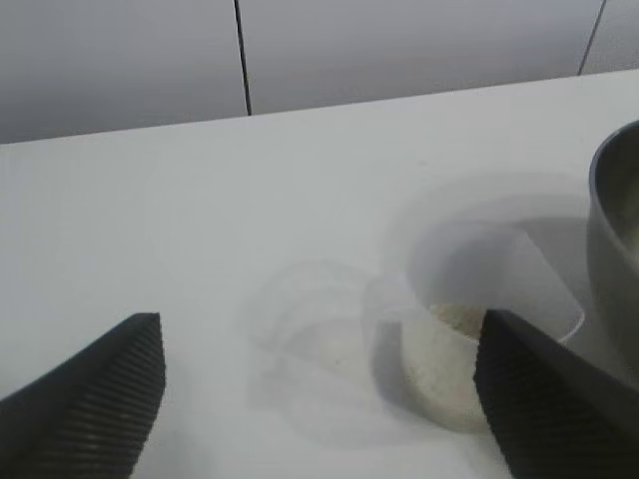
The range from the camera to pixel x=292, y=310 is 291 mm.
Pixel x=48, y=195 sits 368 mm from the camera.
A straight line from pixel x=356, y=66 to pixel x=561, y=402 would be 490 mm long.
Pixel x=167, y=453 is at a depth of 232 mm.
The depth of pixel x=356, y=66 is 536 mm.
Between pixel x=408, y=308 and pixel x=292, y=310, the distance is 66 mm.
A string stretched from pixel x=48, y=195 to pixel x=185, y=280 would measure 139 mm.
Between pixel x=185, y=280 and pixel x=561, y=402, the object deeper in the scene is pixel x=185, y=280.
